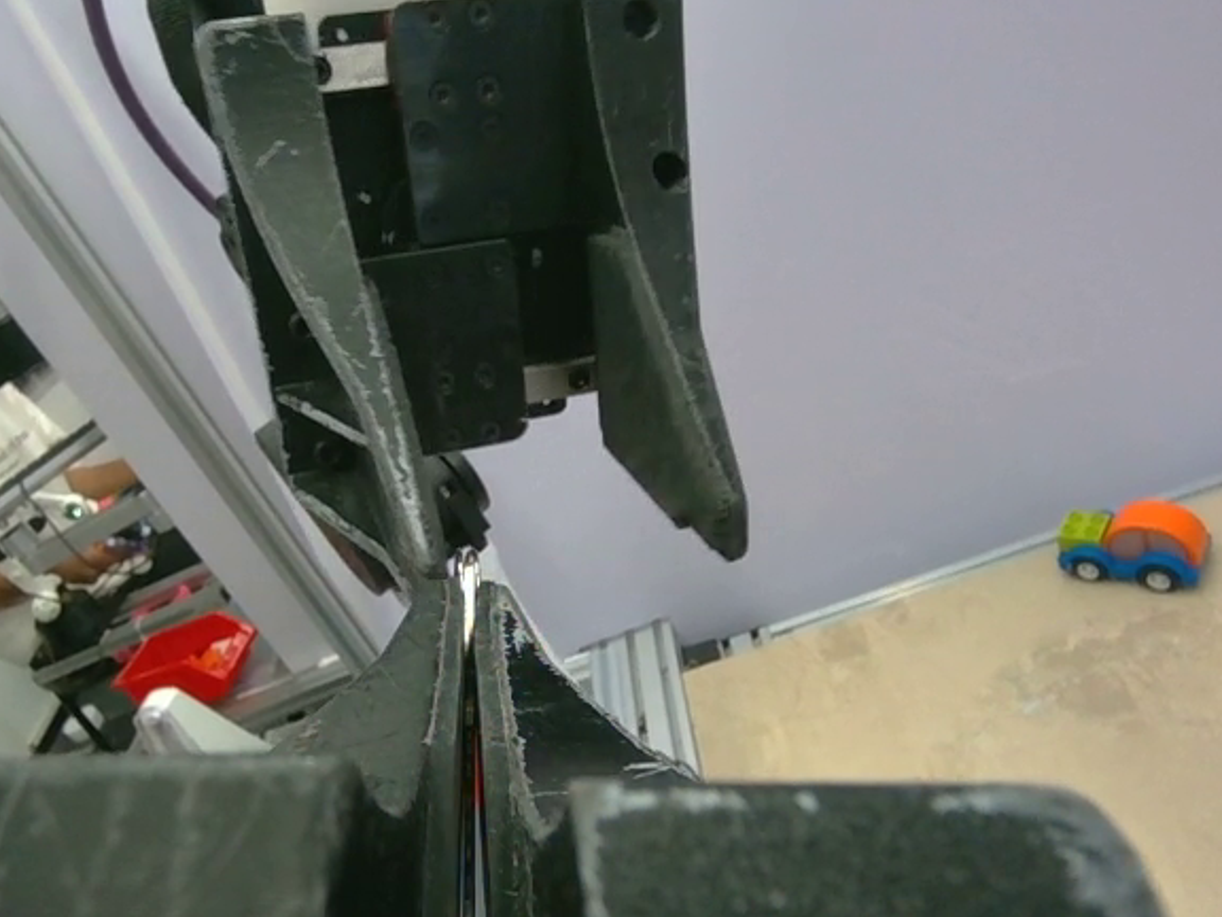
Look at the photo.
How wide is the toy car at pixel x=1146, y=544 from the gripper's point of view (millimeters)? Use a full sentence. The width of the toy car at pixel x=1146, y=544 is 61 mm.
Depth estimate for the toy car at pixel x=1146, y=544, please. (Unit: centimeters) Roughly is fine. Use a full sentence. Along the camera's viewing axis, the toy car at pixel x=1146, y=544 is 71 cm out.
